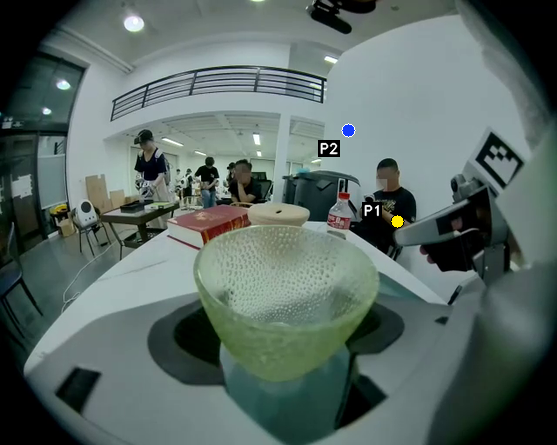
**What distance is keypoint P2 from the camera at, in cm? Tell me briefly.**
Close to 161.6 cm.

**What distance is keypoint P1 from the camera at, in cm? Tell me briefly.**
73.9 cm from the camera.

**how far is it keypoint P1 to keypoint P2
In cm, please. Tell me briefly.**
Approximately 166.6 cm.

